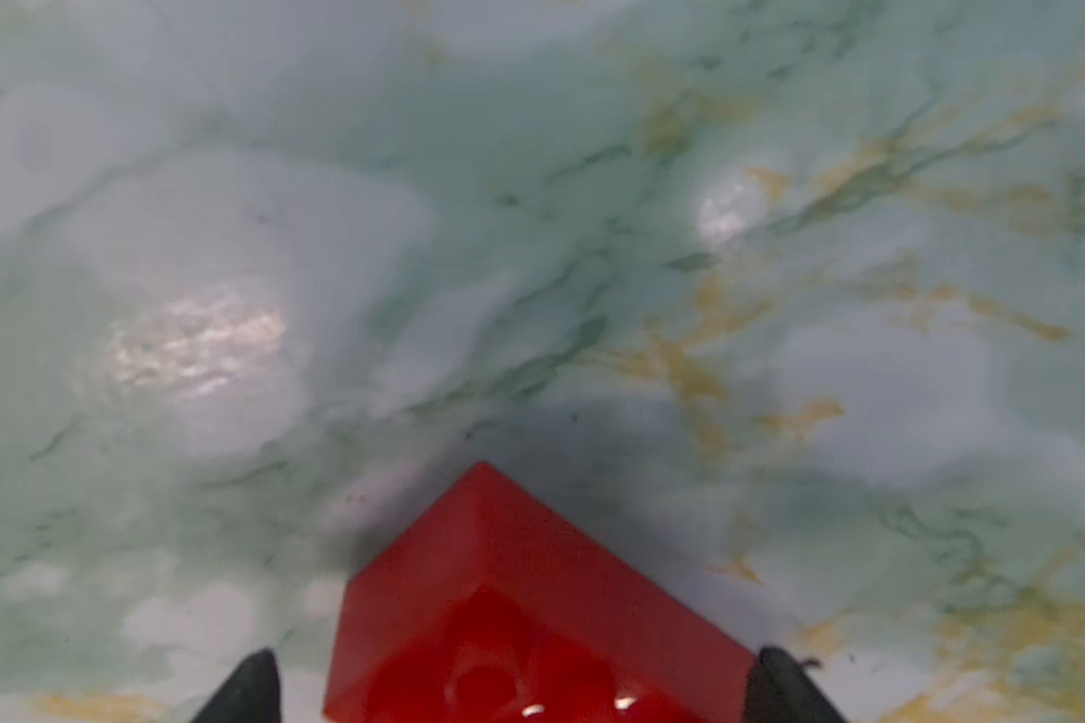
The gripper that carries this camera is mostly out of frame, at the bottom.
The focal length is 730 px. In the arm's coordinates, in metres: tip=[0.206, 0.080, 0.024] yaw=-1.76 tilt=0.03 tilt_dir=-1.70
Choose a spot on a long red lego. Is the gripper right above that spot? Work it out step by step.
Long red lego: pixel (528, 676)
Spot straight below the gripper: (495, 694)
Gap right in the picture ~ 0.004 m
Gap up in the picture ~ 0.009 m
Picture right, in the arm's axes = (cos(yaw), sin(yaw)) = (cos(-1.76), sin(-1.76)) = (-0.188, -0.982)
Picture up, in the arm's axes = (-sin(yaw), cos(yaw)) = (0.982, -0.188)
Move = gap right * picture right + gap up * picture up = 0.004 * (-0.188, -0.982) + 0.009 * (0.982, -0.188) = (0.008, -0.006) m
Goal = tip + move = (0.206, 0.080) + (0.008, -0.006) = (0.214, 0.074) m
Length of the move = sqrt(0.008**2 + (-0.006)**2) = 0.010 m
Lined up (within 0.02 m)? 0.010 < 0.02, so yes
